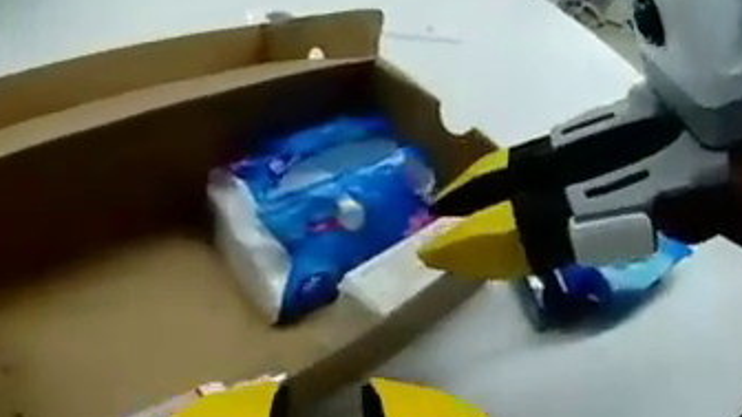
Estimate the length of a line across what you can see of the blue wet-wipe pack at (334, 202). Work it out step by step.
Real span ≈ 13.4 cm
Edge pixels: (226, 262), (420, 156)
Span in pixels = √((420 − 226)² + (262 − 156)²) = 221 px
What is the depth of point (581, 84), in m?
0.60
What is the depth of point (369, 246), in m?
0.25
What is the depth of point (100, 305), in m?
0.23
